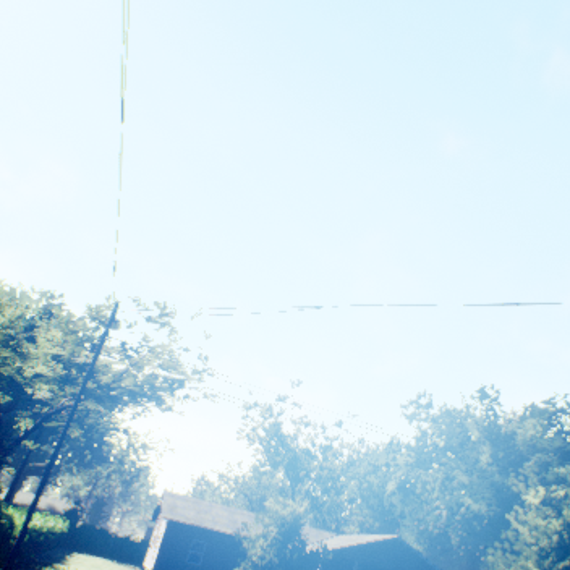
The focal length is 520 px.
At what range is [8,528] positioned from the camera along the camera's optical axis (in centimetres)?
2474

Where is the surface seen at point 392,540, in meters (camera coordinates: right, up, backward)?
(7.70, -18.35, -34.06)

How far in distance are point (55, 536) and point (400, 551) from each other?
3067 cm

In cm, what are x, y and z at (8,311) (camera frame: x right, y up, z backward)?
(-1146, -144, -2269)

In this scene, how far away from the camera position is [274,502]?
20.9 meters

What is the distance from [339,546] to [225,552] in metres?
8.59

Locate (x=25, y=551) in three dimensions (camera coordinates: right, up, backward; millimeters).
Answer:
(-15502, -16280, -30311)

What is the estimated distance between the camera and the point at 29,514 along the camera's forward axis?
1843 cm

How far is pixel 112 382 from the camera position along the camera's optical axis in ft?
88.5

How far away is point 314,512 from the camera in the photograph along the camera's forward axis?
68525 mm

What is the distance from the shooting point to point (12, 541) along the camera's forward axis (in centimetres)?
2626

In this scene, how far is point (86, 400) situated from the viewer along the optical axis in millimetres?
29246

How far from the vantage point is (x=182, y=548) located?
34.7m

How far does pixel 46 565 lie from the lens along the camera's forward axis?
2886 centimetres

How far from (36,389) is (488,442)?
6464cm
